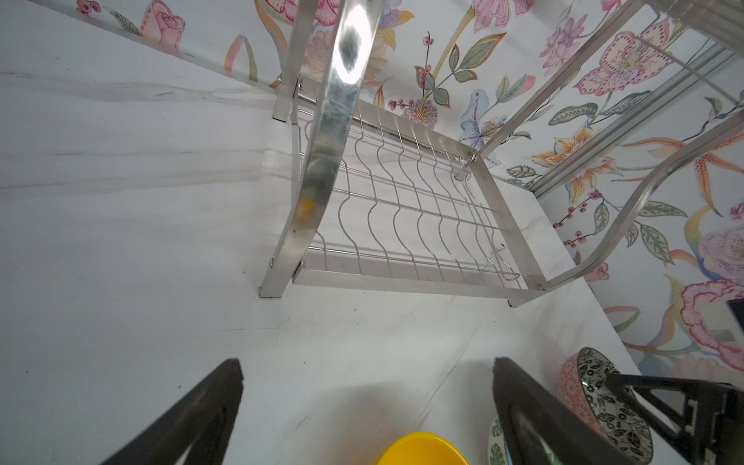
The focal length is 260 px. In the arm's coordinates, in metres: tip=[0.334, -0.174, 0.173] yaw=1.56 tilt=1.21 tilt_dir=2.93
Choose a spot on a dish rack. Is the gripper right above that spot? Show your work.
Dish rack: at (401, 220)
Where the gripper would land: (274, 418)
Gap right in the image ≈ 0.132 m
Gap up in the image ≈ 0.237 m
Image right, in the arm's axes = (cos(yaw), sin(yaw)) = (cos(1.56), sin(1.56)) = (0.011, 1.000)
Image up, in the arm's axes = (-sin(yaw), cos(yaw)) = (-1.000, 0.011)
Move = gap right × image right + gap up × image up = 0.132 × (0.011, 1.000) + 0.237 × (-1.000, 0.011) = (-0.236, 0.135) m
Target = tip + move = (0.334, -0.174) + (-0.236, 0.135) = (0.098, -0.039) m
Length of the move = √((-0.236)² + 0.135²) = 0.272 m
Lined up (within 0.02 m)? 0.272 ≥ 0.02, so no
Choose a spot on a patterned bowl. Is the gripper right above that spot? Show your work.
Patterned bowl: at (585, 394)
Where the gripper would land: (274, 418)
Gap right in the image ≈ 0.334 m
Gap up in the image ≈ 0.031 m
Image right, in the arm's axes = (cos(yaw), sin(yaw)) = (cos(1.56), sin(1.56)) = (0.011, 1.000)
Image up, in the arm's axes = (-sin(yaw), cos(yaw)) = (-1.000, 0.011)
Move = gap right × image right + gap up × image up = 0.334 × (0.011, 1.000) + 0.031 × (-1.000, 0.011) = (-0.027, 0.334) m
Target = tip + move = (0.334, -0.174) + (-0.027, 0.334) = (0.307, 0.160) m
Length of the move = √((-0.027)² + 0.334²) = 0.335 m
Lined up (within 0.02 m)? 0.335 ≥ 0.02, so no
